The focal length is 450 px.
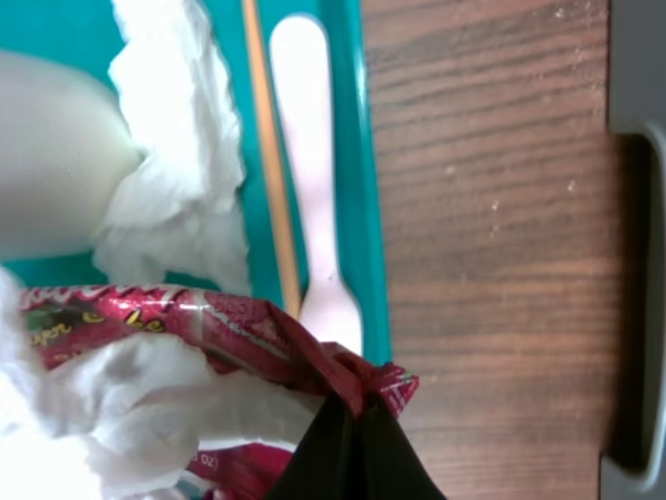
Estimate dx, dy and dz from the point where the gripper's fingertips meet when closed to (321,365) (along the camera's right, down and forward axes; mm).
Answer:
(-7, -9, 1)

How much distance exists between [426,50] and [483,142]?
4.4 centimetres

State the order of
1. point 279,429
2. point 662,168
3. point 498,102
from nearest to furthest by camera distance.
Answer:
point 279,429 → point 662,168 → point 498,102

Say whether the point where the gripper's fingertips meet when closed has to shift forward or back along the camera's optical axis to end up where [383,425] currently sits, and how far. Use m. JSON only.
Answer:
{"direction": "back", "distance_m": 0.020}

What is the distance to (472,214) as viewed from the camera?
19.2 cm

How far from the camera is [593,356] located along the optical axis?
20.3 cm

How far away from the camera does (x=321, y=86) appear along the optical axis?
17.4 cm

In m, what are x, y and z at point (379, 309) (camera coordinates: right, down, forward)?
(0.019, 0.024, 0.184)

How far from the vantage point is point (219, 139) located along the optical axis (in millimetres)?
171

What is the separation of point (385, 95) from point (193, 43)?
75 millimetres

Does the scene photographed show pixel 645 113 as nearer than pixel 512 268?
Yes

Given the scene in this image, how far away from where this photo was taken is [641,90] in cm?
16.5

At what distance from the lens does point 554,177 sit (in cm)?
18.9

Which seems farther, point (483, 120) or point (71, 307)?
point (483, 120)

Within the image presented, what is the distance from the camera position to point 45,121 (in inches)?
5.27

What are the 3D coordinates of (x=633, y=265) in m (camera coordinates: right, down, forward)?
(0.136, 0.007, 0.196)

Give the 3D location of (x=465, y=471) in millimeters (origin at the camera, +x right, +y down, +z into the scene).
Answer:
(64, 107, 213)

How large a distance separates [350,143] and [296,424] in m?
0.108

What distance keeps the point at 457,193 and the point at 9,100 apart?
15.6 centimetres

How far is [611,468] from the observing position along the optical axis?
20.3 centimetres

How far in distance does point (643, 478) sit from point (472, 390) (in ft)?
0.253

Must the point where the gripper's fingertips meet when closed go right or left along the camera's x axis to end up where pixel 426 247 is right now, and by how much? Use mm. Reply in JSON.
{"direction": "right", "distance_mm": 37}

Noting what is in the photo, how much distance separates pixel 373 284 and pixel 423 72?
8.9 centimetres

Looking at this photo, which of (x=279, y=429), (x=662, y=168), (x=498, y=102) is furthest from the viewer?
(x=498, y=102)

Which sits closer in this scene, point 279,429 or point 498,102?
point 279,429

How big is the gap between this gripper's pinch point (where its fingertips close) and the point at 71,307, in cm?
7.4

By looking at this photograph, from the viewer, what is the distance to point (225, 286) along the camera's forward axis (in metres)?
0.187
